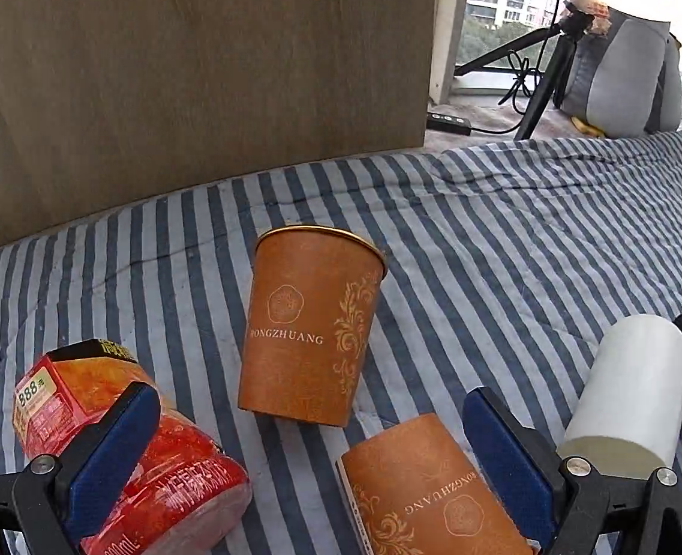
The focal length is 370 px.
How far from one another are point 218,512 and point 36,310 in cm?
21.8

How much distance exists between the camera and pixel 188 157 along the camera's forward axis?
0.296 meters

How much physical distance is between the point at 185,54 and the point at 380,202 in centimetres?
19.6

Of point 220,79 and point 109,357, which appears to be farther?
point 220,79

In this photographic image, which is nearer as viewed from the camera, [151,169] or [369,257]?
[369,257]

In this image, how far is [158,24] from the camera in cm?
20.4

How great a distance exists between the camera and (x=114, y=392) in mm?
122

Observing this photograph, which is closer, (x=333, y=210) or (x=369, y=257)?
(x=369, y=257)

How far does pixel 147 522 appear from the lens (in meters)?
0.089

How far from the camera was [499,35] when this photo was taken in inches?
14.99

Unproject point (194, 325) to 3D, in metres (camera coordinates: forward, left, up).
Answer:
(0.221, 0.093, -0.031)

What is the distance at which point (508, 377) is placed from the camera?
20.8cm

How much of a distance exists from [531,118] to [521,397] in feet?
0.989

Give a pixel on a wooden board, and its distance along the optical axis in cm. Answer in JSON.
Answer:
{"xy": [143, 47], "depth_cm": 21.3}

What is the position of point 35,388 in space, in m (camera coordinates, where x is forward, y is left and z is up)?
(0.114, 0.131, -0.049)

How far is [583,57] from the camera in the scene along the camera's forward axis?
0.374 metres

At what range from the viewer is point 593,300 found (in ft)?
0.800

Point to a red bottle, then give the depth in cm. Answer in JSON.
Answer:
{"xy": [175, 473], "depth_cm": 10.4}

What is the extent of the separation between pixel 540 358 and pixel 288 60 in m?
0.291
